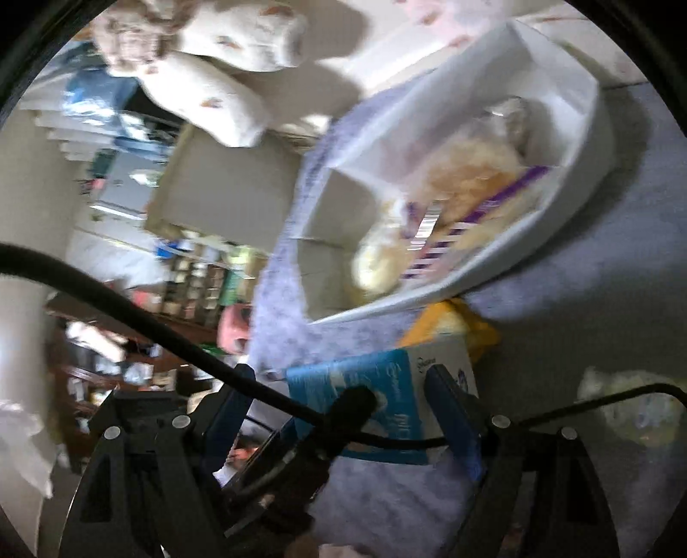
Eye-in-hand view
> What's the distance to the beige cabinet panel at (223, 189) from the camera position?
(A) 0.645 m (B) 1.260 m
(A)
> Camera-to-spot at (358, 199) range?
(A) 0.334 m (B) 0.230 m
(A)
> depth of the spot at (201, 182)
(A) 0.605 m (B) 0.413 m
(A)
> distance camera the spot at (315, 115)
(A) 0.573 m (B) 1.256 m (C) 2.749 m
(A)
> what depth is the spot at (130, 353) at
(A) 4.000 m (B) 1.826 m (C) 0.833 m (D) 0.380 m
(B)
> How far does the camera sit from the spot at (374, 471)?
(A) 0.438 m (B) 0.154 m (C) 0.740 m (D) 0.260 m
(D)
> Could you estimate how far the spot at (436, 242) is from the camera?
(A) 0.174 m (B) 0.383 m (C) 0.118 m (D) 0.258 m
(A)
